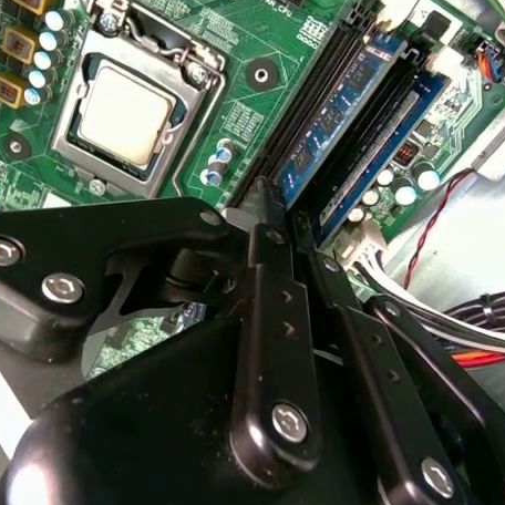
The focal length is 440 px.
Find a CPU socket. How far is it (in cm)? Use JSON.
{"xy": [146, 83], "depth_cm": 15.9}
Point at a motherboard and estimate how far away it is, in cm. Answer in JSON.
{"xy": [39, 93], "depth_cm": 16.4}
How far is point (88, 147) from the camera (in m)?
0.174
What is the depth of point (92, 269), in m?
0.083
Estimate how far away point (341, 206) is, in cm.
15.7
